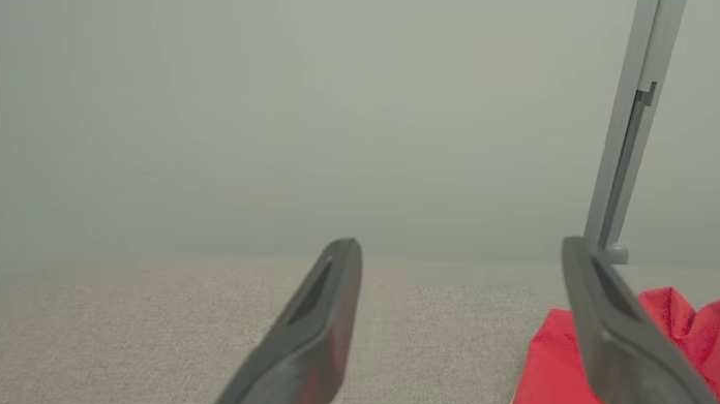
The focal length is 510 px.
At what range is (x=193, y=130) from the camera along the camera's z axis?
704 millimetres

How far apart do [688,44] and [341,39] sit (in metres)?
0.46

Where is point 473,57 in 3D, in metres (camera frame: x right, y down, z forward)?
(0.144, -0.186, 0.642)

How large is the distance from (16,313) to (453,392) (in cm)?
31.5

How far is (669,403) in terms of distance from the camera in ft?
0.19

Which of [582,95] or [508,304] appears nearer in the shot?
[508,304]

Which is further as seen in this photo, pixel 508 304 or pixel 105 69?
pixel 105 69

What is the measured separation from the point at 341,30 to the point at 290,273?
1.101 ft

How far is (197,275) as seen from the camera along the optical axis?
1.454 feet

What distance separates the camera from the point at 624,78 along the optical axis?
2.088ft

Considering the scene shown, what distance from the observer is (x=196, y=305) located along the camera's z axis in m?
0.40

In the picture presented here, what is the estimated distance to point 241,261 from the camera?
18.56 inches

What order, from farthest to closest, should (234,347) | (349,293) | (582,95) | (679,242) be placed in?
(679,242) > (582,95) > (234,347) > (349,293)

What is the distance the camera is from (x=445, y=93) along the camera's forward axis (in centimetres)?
66.1

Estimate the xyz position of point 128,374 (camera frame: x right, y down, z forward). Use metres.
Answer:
(-0.132, 0.101, 0.325)

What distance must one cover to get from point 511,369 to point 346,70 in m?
0.46

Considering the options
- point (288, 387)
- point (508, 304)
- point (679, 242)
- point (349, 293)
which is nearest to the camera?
point (288, 387)

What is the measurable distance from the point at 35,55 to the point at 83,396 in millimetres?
515

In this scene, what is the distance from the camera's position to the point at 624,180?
0.70 m

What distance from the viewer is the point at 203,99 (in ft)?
2.26

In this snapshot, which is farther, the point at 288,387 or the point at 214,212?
the point at 214,212

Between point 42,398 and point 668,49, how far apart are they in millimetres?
735

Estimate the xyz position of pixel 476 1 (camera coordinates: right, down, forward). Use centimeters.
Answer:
(14.2, -24.7, 61.5)
